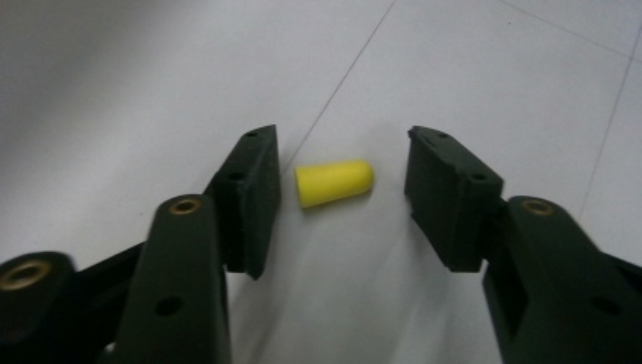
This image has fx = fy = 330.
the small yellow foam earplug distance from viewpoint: 3.9 in
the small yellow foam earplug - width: 0.4 in
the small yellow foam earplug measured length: 0.9 in
